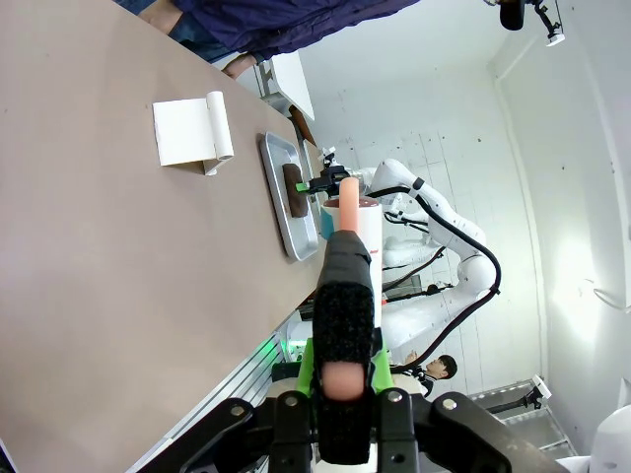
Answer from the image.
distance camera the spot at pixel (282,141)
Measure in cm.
104.8 cm
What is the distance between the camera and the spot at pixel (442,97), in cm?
352.3 cm
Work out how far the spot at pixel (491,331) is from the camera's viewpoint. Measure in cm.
365.2 cm
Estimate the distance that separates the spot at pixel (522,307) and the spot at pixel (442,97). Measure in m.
2.507 m
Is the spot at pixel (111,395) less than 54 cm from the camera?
yes
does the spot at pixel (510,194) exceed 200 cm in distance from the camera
yes
